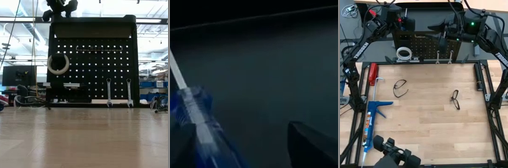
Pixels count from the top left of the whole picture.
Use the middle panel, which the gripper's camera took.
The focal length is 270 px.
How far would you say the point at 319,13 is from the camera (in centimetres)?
29.4

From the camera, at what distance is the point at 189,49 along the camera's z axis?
0.652 feet

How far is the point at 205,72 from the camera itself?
183 millimetres

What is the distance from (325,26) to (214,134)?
0.20 metres

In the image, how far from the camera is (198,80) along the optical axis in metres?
0.18

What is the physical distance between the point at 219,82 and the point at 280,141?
2.24 inches

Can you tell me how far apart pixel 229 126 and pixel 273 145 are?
0.085 ft

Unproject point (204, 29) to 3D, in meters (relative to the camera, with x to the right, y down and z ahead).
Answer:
(-0.042, -0.046, 0.225)

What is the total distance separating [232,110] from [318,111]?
0.05m

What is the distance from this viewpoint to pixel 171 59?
0.594 feet

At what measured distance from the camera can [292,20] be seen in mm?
267

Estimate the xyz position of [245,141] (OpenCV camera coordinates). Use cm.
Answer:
(-0.5, 3.1, 14.8)

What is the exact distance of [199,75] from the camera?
0.591ft

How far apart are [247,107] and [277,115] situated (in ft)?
0.06

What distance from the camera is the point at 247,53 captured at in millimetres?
209

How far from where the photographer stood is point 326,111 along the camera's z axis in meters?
0.17

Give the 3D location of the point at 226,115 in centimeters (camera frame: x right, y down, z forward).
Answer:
(-1.6, 1.9, 15.9)
